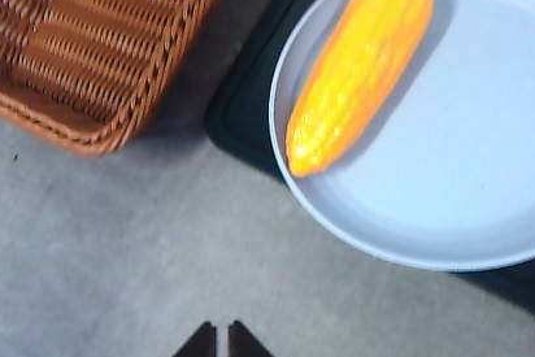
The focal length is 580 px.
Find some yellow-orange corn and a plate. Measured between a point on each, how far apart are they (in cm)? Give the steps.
Yellow-orange corn: pixel (360, 64), depth ≈ 32.2 cm
Plate: pixel (490, 160), depth ≈ 32.6 cm
Gap across the image ≈ 9.0 cm
Depth gap = 32.6 - 32.2 = 0.4 cm
Distance = sqrt(gap across the image^2 + depth gap^2) = sqrt(9.0^2 + 0.4^2) = 9.0 cm
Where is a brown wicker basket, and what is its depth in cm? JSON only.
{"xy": [72, 51], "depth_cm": 44.1}
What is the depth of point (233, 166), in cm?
38.2
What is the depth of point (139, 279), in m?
0.38
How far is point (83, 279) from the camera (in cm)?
39.1
